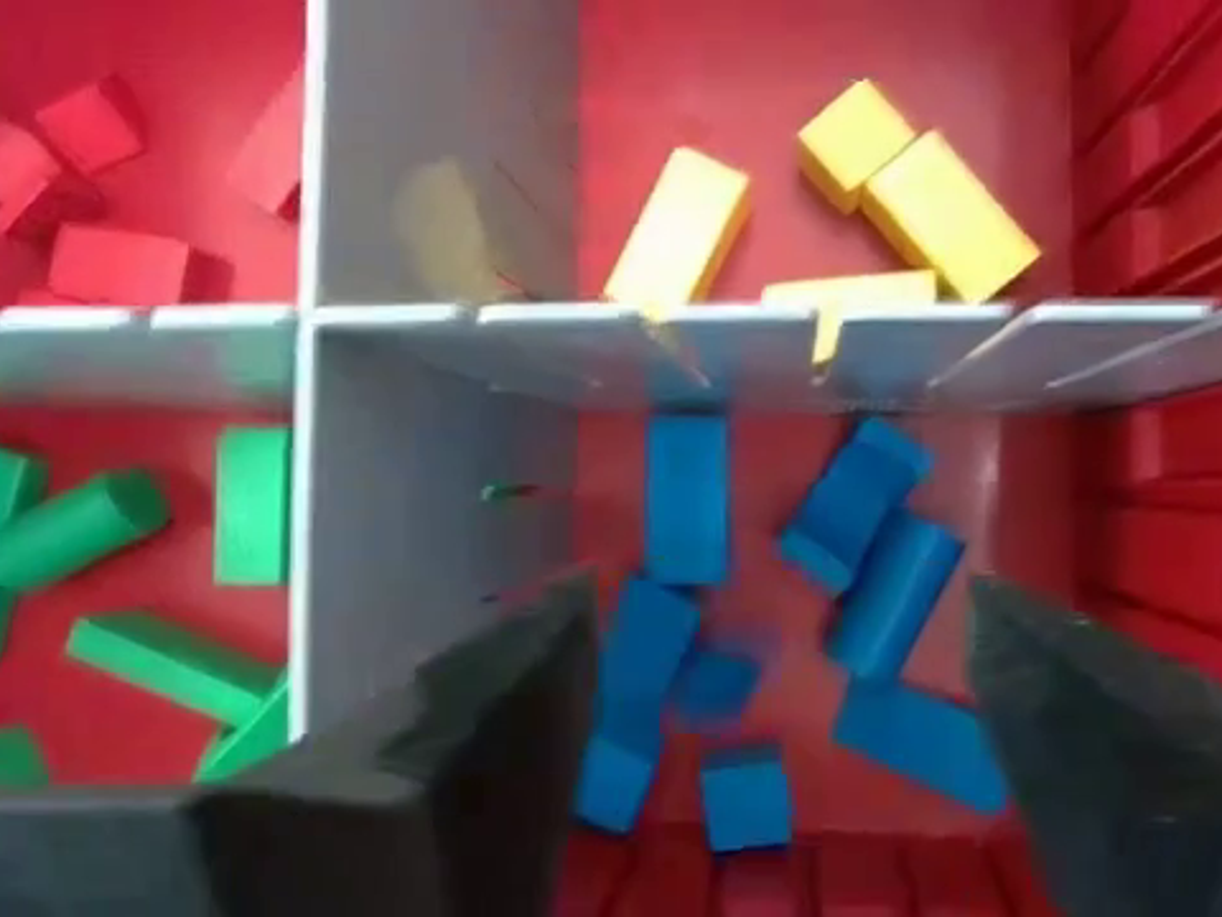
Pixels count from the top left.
[request] If the blue block at (686,457) and the green block at (131,645) traded places in a tray, with the green block at (131,645) moving to where the blue block at (686,457) is, which way in the image would the green block at (131,645) move, left or right?
A. left
B. right
[reply] B.
[request] Suppose the blue block at (686,457) and the green block at (131,645) trade spots. Would the blue block at (686,457) then be the one farther right in the image?
A. no
B. yes
[reply] A.
[request] If you index the photo as a matrix with rows counted from the top, does the blue block at (686,457) sit in an earlier row than the green block at (131,645)?
A. yes
B. no
[reply] A.
